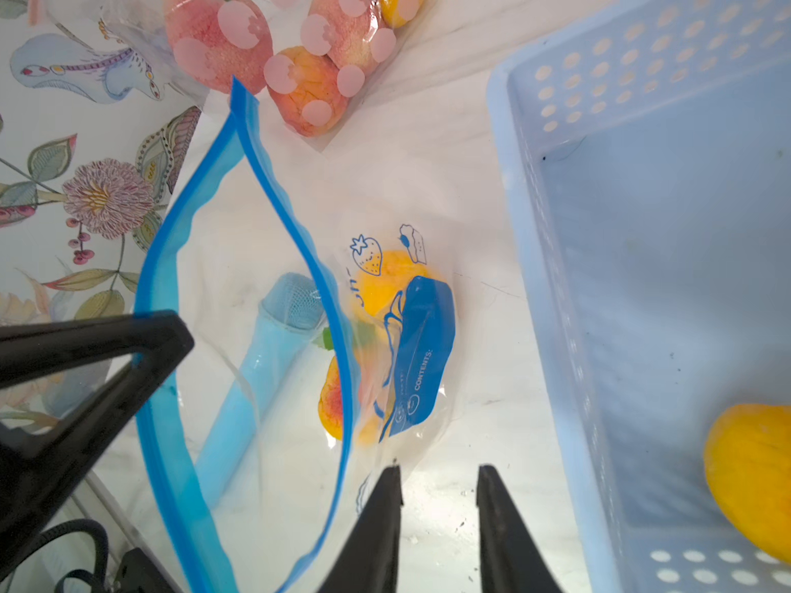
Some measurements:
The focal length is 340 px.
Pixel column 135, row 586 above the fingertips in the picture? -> No.
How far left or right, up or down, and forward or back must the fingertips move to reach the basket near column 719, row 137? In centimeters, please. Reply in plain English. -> I'd say 16.4cm to the right, 7.5cm up and 15.7cm forward.
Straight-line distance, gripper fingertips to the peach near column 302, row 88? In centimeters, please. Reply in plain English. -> Around 29.0cm to the peach near column 302, row 88.
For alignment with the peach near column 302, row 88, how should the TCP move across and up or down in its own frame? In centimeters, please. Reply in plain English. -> To center the peach near column 302, row 88 on the tool axis, the gripper moves 10.9cm to the left and 10.2cm up.
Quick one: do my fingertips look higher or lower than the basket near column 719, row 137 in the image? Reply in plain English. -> In the image, the fingertips appear lower than the basket near column 719, row 137.
